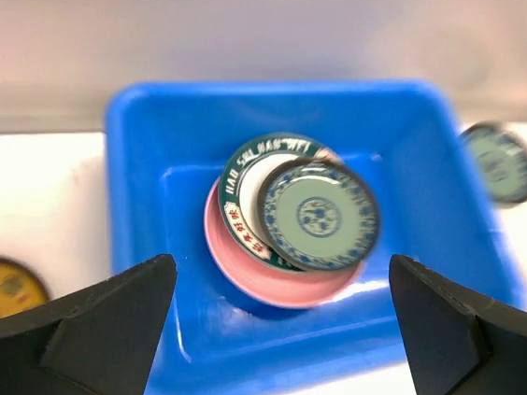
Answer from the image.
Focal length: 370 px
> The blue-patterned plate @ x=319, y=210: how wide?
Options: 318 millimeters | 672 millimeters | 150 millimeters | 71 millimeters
150 millimeters
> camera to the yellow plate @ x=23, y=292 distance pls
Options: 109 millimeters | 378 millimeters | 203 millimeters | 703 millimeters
378 millimeters
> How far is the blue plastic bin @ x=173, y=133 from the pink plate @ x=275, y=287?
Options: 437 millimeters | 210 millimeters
210 millimeters
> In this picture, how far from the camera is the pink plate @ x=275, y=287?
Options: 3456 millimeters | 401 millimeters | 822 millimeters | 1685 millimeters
401 millimeters
